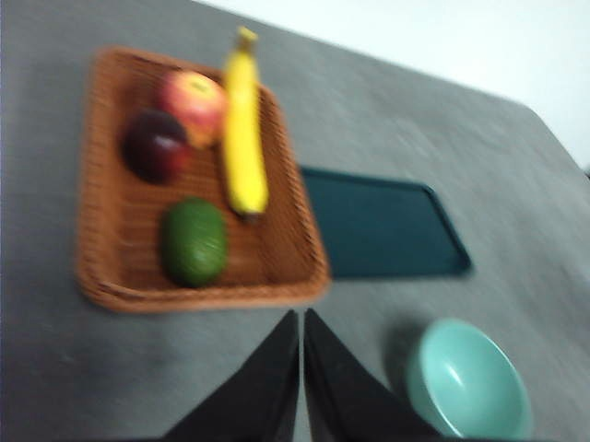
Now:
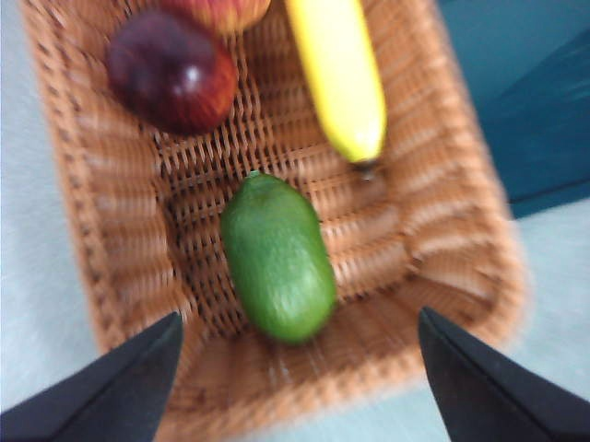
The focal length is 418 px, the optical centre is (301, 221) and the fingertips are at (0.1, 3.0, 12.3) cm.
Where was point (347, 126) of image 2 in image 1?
[246, 192]
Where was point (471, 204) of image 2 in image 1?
[304, 232]
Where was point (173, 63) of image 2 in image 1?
[159, 134]
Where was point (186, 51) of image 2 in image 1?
[168, 129]
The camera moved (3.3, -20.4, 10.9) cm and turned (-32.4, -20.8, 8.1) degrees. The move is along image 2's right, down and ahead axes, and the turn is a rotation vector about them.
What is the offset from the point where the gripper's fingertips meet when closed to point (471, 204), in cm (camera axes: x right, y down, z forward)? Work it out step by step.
Same point in image 1: (304, 232)
Lens distortion: small
With the camera's turn undone = (304, 232) rotated by (32.4, 20.8, -8.1) degrees = (464, -56)
Shift in y = -56 - 204 = -260 px
Pixels from centre = -56 - 221 = -277 px
Depth = (focal length * move down - pixels from centre * move ahead) / shift = (418 * (-20.4) - (-277) * 10.9) / (-260) = (-8527.2 - (-3019.3)) / (-260) = -5507.9 / (-260) = 21.2 cm
Right of the camera = (x - centre x) * depth / focal length = (471 - 301) * 21.2 / 418 = 8.6 cm
Down from the camera = (y - centre y) * depth / focal length = (204 - 221) * 21.2 / 418 = -0.9 cm
From the fingertips = (right, down, depth) - fingertips = (8.6, -0.9, 21.2) - (0.1, 3.0, 12.3) = (8.5, -3.9, 8.9) cm
Is that point where the fingertips would close? no
